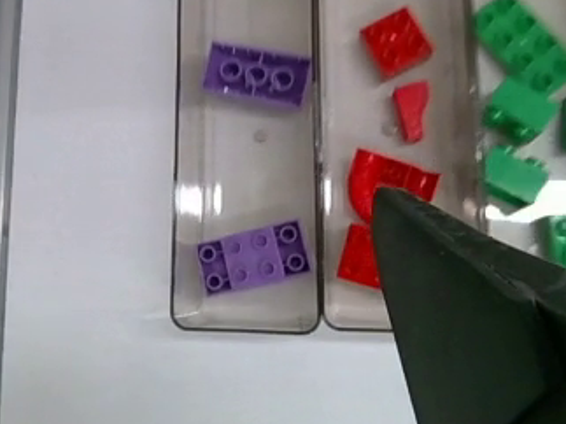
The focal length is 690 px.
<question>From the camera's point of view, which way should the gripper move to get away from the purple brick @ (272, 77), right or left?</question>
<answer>left</answer>
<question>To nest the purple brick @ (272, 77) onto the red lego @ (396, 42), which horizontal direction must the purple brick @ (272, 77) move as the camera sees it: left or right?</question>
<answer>right</answer>
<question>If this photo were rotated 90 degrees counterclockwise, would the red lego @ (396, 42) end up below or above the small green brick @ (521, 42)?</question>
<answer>below</answer>
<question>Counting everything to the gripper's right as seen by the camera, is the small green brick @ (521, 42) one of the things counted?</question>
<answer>yes</answer>
